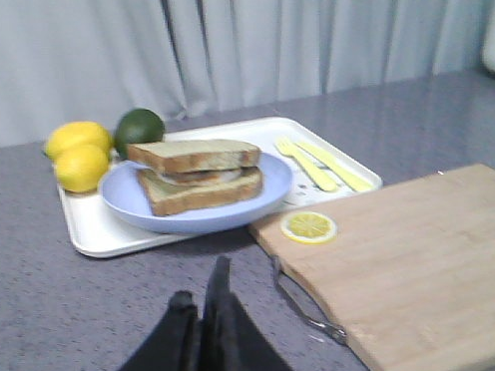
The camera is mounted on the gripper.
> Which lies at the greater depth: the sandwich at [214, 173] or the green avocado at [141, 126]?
green avocado
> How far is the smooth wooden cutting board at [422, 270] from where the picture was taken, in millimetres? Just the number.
445
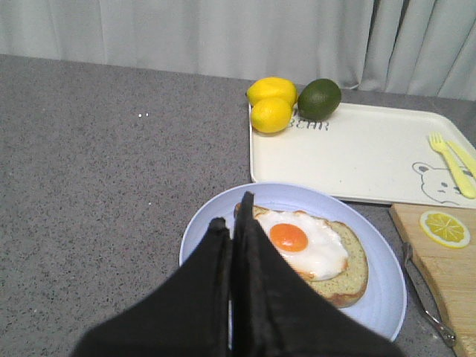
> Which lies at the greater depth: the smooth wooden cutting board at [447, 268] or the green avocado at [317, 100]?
green avocado
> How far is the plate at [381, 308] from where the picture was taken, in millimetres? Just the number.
358
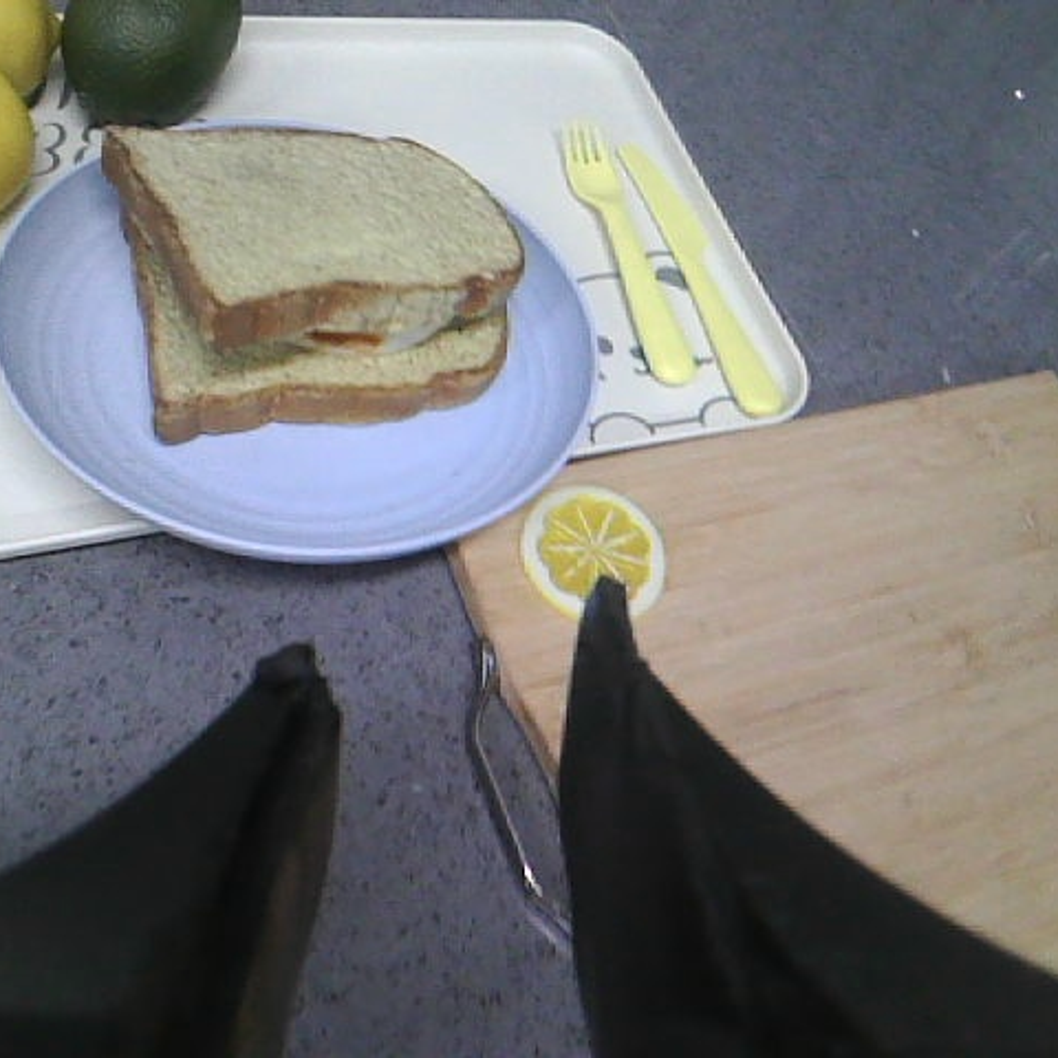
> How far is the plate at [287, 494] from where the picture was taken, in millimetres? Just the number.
388
